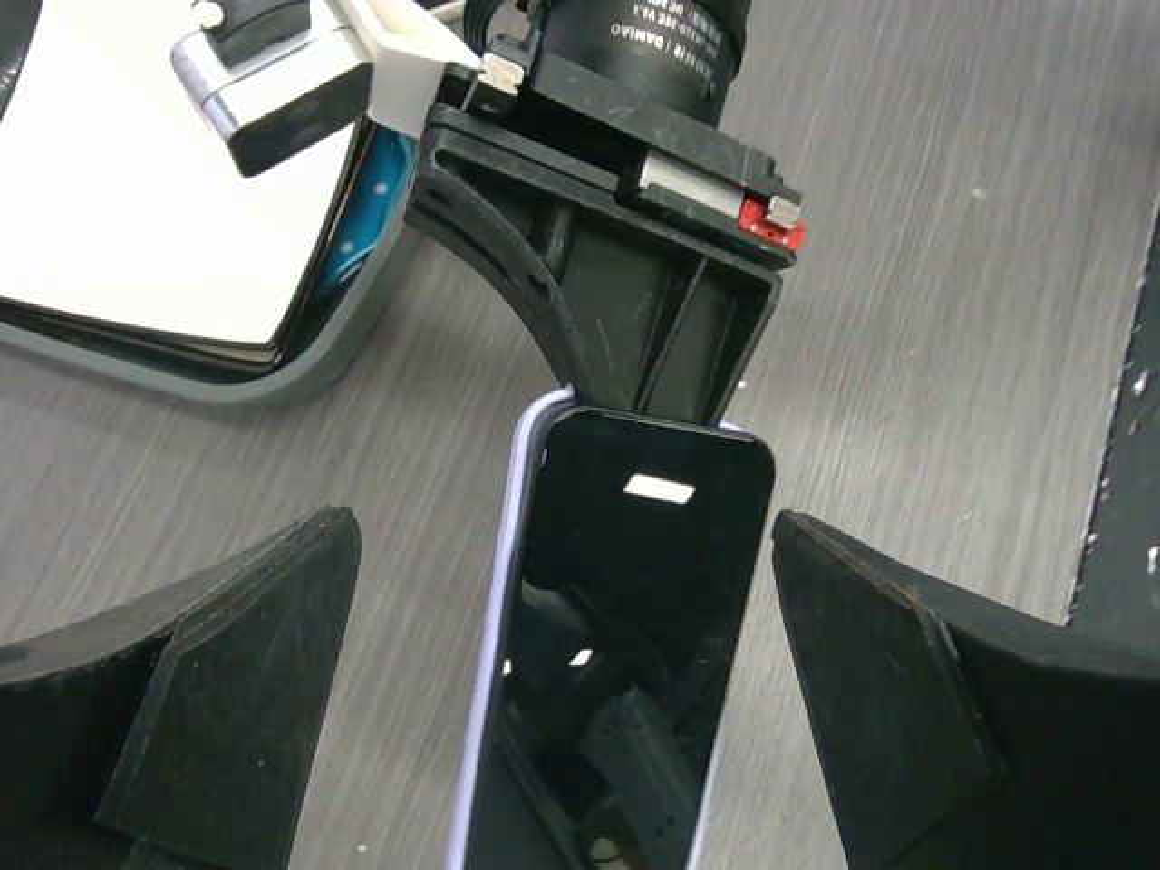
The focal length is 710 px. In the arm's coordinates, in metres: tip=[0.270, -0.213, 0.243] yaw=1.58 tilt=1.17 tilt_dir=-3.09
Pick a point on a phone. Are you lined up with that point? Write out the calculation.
Phone: at (635, 515)
Where the gripper would land if lowered straight down: (582, 551)
Offset right in the picture ≈ 0.014 m
Offset up in the picture ≈ 0.010 m
Picture right, in the arm's axes = (cos(yaw), sin(yaw)) = (cos(1.58), sin(1.58)) = (-0.009, 1.000)
Picture up, in the arm's axes = (-sin(yaw), cos(yaw)) = (-1.000, -0.009)
Move = offset right × picture right + offset up × picture up = 0.014 × (-0.009, 1.000) + 0.010 × (-1.000, -0.009) = (-0.010, 0.014) m
New position = tip + move = (0.270, -0.213) + (-0.010, 0.014) = (0.260, -0.199) m
Length of the move = √((-0.010)² + 0.014²) = 0.017 m
Lined up (within 0.02 m)? 0.017 < 0.02, so yes
